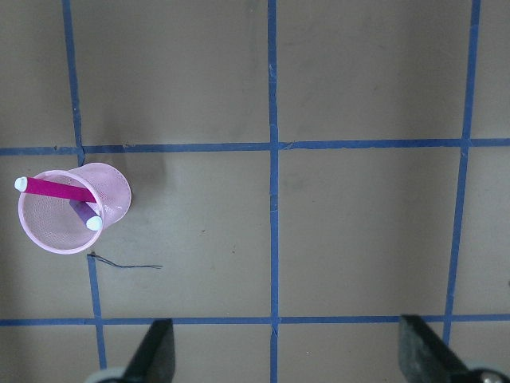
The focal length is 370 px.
- Gripper-to-pink pen near column 29, row 185 alignment offset, please. (in inches)
- You'd go 9.2 inches to the left and 1.6 inches up.
- Is the pink pen near column 29, row 185 still farther away than 14 inches along the line the tool tip is pointing?
- No
